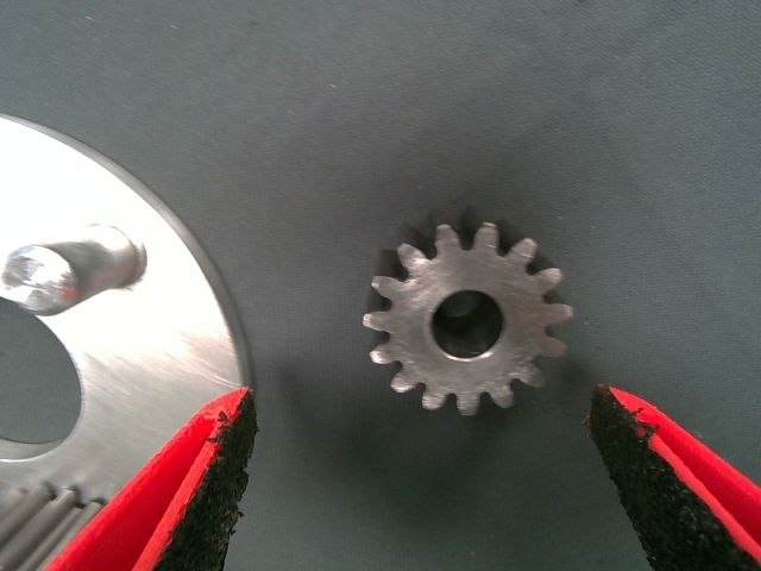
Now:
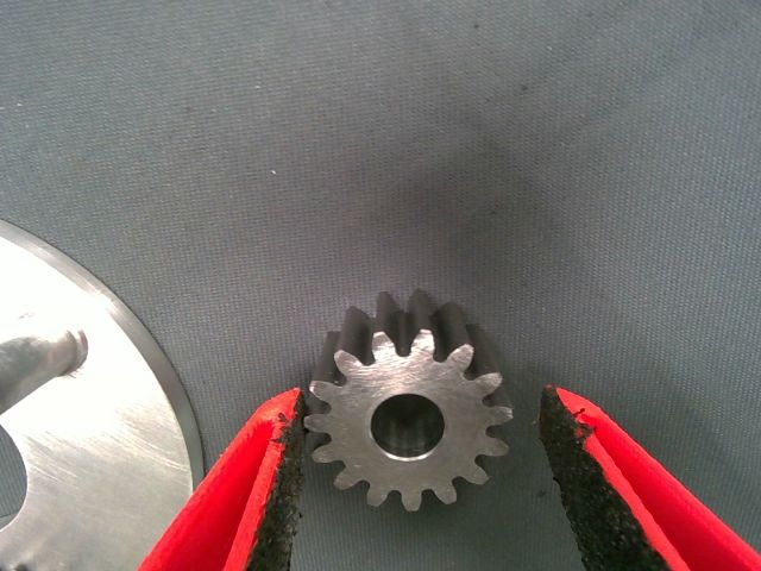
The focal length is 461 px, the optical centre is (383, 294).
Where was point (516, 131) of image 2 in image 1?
[571, 44]
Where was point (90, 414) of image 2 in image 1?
[147, 330]
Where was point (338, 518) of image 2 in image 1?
[382, 445]
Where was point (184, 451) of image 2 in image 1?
[236, 369]
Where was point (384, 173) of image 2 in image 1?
[441, 86]
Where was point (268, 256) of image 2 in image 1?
[324, 171]
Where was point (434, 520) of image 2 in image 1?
[478, 449]
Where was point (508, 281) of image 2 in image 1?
[559, 198]
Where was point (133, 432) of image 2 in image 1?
[188, 348]
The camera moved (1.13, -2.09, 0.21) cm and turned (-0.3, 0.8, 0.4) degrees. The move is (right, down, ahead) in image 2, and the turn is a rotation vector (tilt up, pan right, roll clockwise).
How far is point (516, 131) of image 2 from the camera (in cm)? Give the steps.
In image 1: (571, 44)
Lens distortion: small
Without the rotation = (571, 44) rotated by (0.3, -0.8, -0.4) degrees = (562, 41)
Disparity in y = 41 - 131 = -90 px
Pixels from centre = 41 - 294 = -253 px
Depth = (focal length * move down - pixels from centre * move ahead) / disparity = (461 * (-2.09) - (-253) * 0.21) / (-90) = (-963.49 - (-53.13)) / (-90) = -910.36 / (-90) = 10.1 cm
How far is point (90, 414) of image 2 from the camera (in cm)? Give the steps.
In image 1: (147, 330)
Lens distortion: small
Without the rotation = (147, 330) rotated by (0.3, -0.8, -0.4) degrees = (139, 330)
Disparity in y = 330 - 414 = -84 px
Pixels from centre = 330 - 294 = 36 px
Depth = (focal length * move down - pixels from centre * move ahead) / disparity = (461 * (-2.09) - 36 * 0.21) / (-84) = (-963.49 - 7.56) / (-84) = -971.05 / (-84) = 11.6 cm
